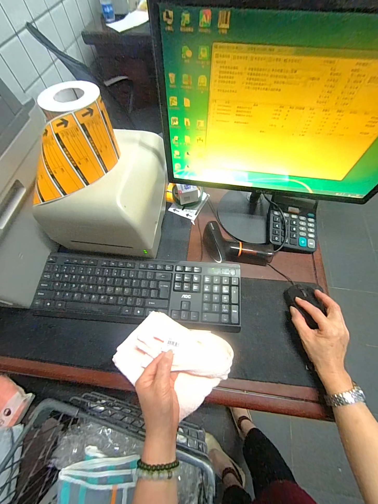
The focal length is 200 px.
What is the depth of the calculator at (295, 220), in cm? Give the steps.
Edges: (292, 197), (292, 251)
Physical size: about 13.3 cm
Size in pixels = 251 - 197 = 54 px
Depth = focal length * physical size / size in pixels = 200 * 13.3 / 54 = 49.3 cm
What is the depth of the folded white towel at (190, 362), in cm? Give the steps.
Edges: (139, 324), (210, 393)
Physical size: about 17.0 cm
Size in pixels = sqrt((210 - 139)^2 + (393 - 324)^2) = 99 px
Depth = focal length * physical size / size in pixels = 200 * 17.0 / 99 = 34.3 cm
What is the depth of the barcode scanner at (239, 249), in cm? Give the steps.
Edges: (203, 232), (271, 261)
Physical size: about 16.7 cm
Size in pixels = sqrt((271 - 203)^2 + (261 - 232)^2) = 74 px
Depth = focal length * physical size / size in pixels = 200 * 16.7 / 74 = 45.1 cm
